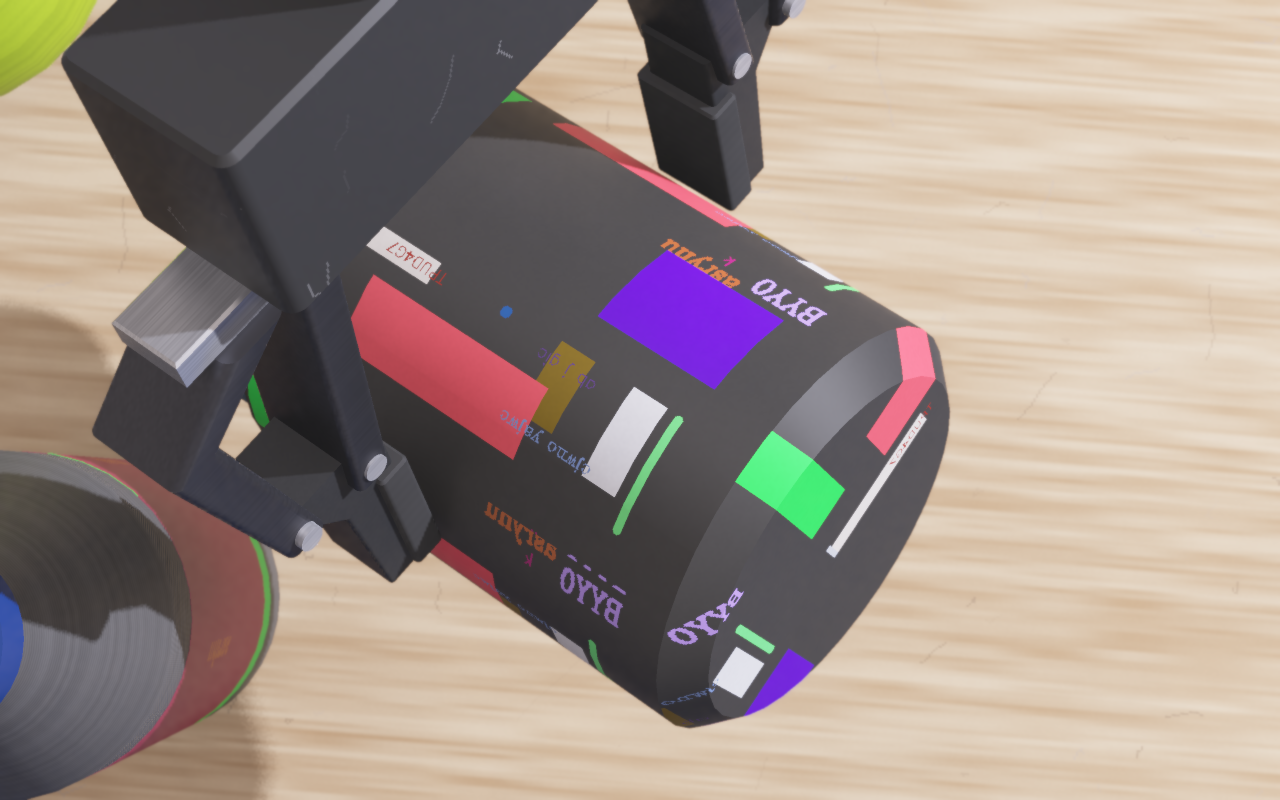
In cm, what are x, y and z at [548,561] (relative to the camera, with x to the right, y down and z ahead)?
(-1.5, 2.6, 41.8)

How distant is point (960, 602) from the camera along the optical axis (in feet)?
1.851

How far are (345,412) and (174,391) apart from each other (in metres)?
0.032

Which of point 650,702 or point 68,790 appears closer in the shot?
point 650,702

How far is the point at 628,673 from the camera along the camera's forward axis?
42.1 cm

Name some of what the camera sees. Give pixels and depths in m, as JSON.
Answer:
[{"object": "jar", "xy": [642, 414], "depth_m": 0.406}]

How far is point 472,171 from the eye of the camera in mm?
434

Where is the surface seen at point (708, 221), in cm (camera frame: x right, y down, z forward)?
(1.2, -3.0, 43.4)

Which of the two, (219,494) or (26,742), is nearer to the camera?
(219,494)

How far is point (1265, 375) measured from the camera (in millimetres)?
566

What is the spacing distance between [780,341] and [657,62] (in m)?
0.058

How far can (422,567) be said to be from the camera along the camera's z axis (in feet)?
1.852

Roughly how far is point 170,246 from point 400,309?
0.512 feet

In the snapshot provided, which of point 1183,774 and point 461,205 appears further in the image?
point 1183,774

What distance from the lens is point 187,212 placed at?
343 mm

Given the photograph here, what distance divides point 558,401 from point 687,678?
49mm

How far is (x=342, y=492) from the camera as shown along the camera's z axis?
15.76 inches

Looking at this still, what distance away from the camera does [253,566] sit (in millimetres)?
532
